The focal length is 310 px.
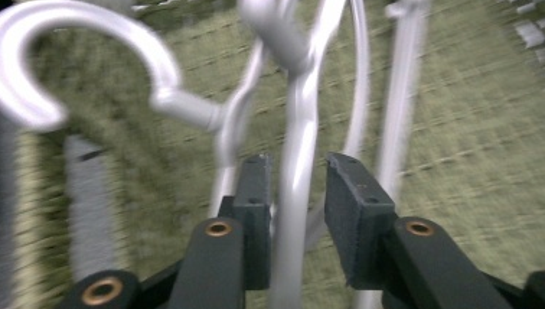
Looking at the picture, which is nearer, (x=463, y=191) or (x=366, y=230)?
(x=366, y=230)

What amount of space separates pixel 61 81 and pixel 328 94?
0.150m

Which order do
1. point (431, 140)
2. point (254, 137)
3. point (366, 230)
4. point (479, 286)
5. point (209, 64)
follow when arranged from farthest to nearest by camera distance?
point (209, 64) > point (254, 137) > point (431, 140) > point (366, 230) > point (479, 286)

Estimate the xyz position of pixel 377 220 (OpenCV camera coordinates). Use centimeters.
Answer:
(2.4, 1.5, 7.2)

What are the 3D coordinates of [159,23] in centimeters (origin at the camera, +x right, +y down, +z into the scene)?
(-8.7, -10.0, 24.1)

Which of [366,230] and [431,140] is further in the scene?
[431,140]

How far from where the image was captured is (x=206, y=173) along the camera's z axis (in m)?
0.210

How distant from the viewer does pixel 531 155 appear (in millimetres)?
176

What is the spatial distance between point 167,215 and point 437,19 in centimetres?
21.9

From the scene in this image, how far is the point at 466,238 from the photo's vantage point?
17.1 cm

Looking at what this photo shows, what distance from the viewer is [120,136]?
0.537 feet

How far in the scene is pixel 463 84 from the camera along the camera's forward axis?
0.196 m

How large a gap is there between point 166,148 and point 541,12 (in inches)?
9.98

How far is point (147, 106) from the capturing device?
0.715 ft

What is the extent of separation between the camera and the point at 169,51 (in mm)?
249

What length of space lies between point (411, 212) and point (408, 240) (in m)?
0.128

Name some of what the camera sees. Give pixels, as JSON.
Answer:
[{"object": "hanger", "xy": [293, 163]}]

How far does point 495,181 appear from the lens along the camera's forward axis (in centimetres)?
17.6
